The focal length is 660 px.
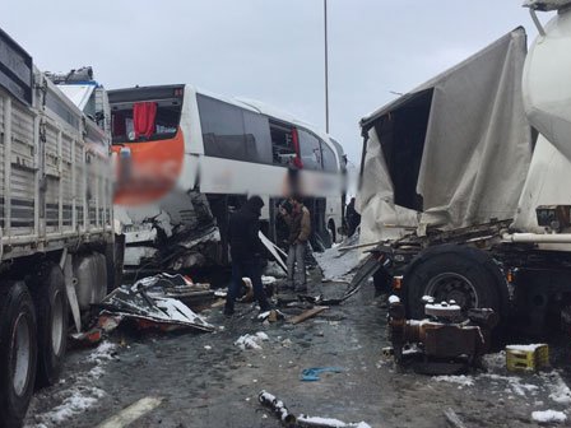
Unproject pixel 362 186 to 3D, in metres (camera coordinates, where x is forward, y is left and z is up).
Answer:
(8.67, -0.99, 0.35)

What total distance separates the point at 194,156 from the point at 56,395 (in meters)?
7.53

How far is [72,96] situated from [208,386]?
4.28 meters

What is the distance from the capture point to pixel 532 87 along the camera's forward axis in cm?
538

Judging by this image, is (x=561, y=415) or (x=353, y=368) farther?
(x=353, y=368)

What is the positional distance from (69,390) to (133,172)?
5.12 metres

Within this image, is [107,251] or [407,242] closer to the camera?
[407,242]

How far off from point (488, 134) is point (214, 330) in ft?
12.7

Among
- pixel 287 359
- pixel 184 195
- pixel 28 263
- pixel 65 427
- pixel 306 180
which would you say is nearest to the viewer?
pixel 65 427

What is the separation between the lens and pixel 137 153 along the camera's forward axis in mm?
11788

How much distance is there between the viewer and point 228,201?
13.0m

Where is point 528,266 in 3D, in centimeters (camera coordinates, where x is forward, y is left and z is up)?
(642, -228, -50)

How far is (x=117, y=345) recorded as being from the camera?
7.21 m

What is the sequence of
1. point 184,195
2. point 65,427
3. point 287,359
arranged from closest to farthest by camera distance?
point 65,427
point 287,359
point 184,195

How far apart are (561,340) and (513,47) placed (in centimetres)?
304

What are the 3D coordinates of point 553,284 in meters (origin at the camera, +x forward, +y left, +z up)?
(6.23, -2.44, -0.65)

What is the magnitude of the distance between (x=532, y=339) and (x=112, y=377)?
4.15 metres

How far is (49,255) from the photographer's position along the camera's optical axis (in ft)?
20.0

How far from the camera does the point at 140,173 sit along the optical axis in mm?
10357

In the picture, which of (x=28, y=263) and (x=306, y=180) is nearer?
(x=28, y=263)

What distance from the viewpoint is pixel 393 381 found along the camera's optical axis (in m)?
5.68

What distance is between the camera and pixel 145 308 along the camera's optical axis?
7907 millimetres

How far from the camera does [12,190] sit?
444 centimetres
